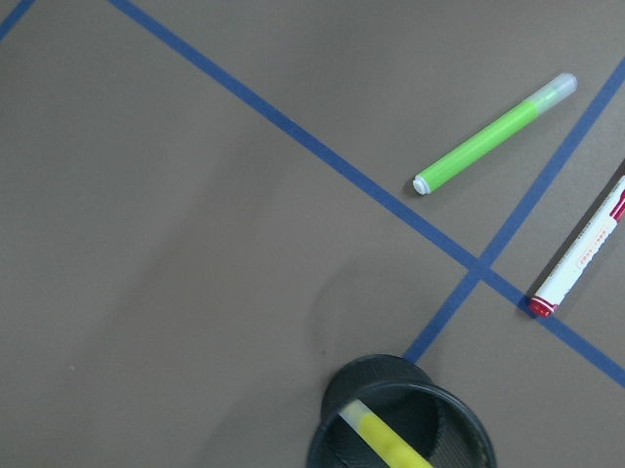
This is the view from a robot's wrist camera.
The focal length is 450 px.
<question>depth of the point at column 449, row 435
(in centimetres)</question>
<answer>30</answer>
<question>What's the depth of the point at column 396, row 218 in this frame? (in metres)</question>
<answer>0.32</answer>
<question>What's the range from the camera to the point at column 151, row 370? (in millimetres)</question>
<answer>324</answer>
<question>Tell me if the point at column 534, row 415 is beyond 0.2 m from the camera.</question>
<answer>Yes</answer>
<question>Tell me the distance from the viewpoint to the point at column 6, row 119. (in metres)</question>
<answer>0.35</answer>
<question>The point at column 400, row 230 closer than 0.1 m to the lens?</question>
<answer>No</answer>
